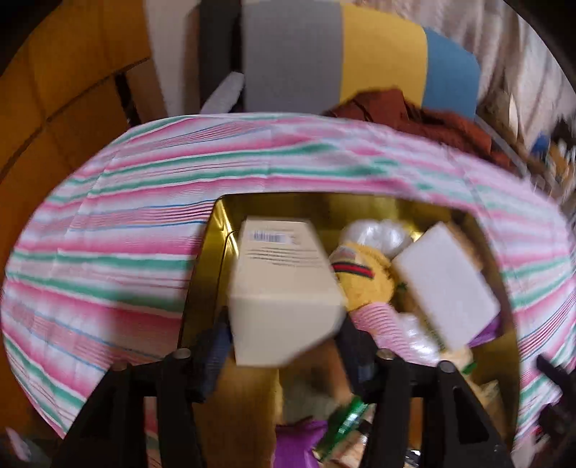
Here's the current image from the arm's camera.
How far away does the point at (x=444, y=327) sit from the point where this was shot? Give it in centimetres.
12.6
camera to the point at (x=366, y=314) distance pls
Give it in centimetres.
12.3
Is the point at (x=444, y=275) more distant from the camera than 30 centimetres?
No
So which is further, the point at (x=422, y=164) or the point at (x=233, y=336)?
point at (x=422, y=164)
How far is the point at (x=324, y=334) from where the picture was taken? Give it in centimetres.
8.9
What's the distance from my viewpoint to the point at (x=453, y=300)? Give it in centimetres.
12.8
